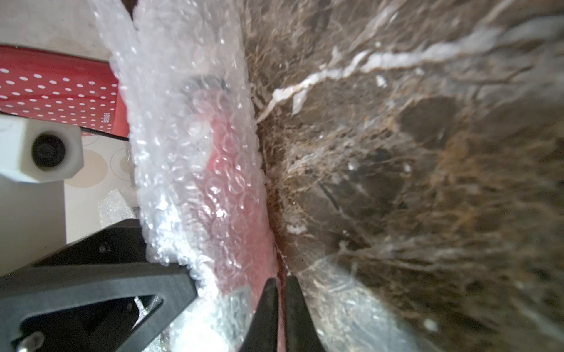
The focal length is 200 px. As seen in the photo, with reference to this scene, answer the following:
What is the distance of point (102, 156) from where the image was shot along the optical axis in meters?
0.599

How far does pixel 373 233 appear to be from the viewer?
86mm

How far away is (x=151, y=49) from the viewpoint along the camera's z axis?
3.74 inches

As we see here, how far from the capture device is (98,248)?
0.135m

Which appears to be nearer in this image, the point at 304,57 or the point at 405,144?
the point at 405,144

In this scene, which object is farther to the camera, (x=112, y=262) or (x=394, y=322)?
(x=112, y=262)

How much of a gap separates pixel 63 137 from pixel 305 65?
0.147m

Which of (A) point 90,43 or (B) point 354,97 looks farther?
(A) point 90,43

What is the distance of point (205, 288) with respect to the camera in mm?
95

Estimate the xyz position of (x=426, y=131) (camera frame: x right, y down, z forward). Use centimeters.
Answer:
(5.0, -1.4, 6.8)

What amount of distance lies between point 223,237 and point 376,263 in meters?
0.072

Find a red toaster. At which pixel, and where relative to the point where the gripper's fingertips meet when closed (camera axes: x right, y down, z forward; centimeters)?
(54, 91), offset (-30.6, -15.6, 17.1)

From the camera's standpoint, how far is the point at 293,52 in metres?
0.105

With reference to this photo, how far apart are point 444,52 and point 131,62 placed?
0.129 m

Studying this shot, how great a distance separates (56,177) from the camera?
4.61 inches

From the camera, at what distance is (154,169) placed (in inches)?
3.60

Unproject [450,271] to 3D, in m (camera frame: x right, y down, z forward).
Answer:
(0.058, 0.031, 0.068)

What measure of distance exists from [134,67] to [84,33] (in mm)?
278
